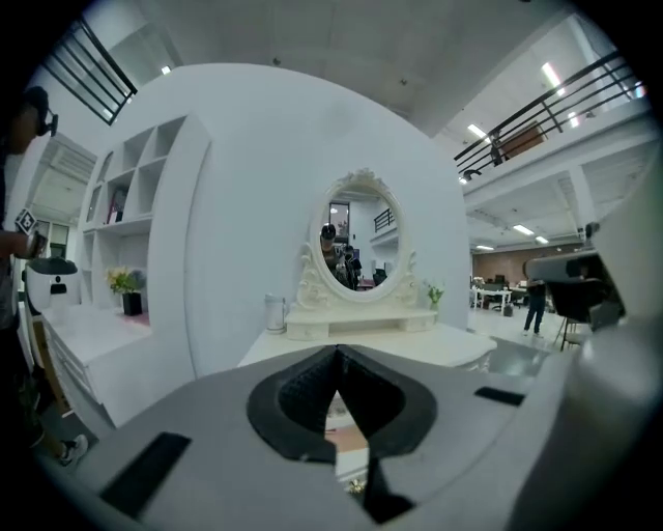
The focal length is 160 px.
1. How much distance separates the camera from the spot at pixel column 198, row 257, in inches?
Estimated at 27.1 in.
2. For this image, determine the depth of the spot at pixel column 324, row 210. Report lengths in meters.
Close to 0.774 m.
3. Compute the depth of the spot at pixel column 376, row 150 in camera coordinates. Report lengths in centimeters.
Approximately 84.9 cm.
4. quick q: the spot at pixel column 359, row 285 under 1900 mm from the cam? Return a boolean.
True
